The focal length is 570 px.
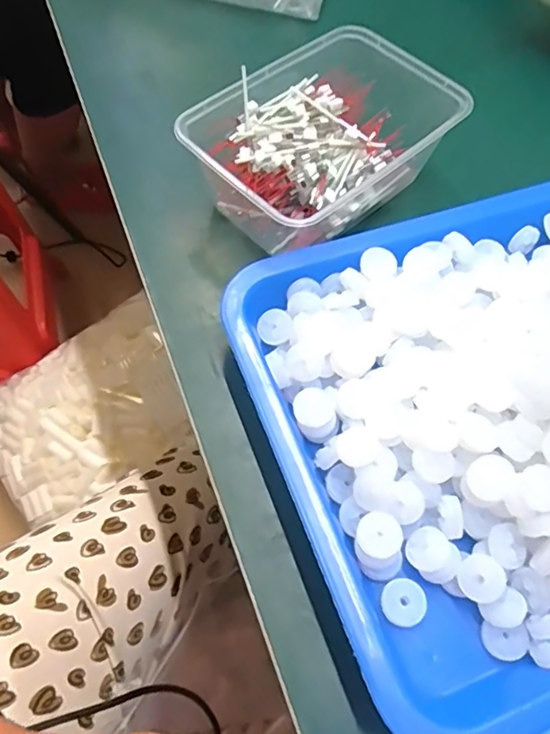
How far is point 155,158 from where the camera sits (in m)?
0.42

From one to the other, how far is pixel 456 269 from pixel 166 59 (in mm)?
320

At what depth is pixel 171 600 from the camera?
487 mm

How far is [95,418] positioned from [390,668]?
2.334 feet

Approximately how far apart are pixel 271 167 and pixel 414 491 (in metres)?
0.21

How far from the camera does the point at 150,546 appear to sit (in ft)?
1.58

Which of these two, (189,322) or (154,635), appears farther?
(154,635)

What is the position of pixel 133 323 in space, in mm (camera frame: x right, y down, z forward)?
(-227, -69, 916)

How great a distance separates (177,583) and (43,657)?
120 mm

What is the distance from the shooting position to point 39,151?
4.074 feet

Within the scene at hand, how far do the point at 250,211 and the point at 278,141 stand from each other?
4.7cm

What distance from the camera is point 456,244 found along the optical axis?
1.157 ft

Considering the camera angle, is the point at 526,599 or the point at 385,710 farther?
the point at 526,599

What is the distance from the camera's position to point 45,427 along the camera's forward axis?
2.904ft

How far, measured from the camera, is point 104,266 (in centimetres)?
122.1

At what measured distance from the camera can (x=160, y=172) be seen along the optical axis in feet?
1.36

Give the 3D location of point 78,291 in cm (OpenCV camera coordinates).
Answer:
(-41.0, -15.7, 118.9)

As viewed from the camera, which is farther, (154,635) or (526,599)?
(154,635)

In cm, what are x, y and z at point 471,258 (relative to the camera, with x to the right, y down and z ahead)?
(12.2, -6.7, 35.5)

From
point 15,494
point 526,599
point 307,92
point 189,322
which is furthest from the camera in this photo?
point 15,494

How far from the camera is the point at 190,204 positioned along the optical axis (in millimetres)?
405

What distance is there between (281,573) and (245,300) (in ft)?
0.49

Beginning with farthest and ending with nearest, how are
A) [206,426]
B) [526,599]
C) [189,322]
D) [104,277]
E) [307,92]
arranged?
1. [104,277]
2. [307,92]
3. [189,322]
4. [206,426]
5. [526,599]
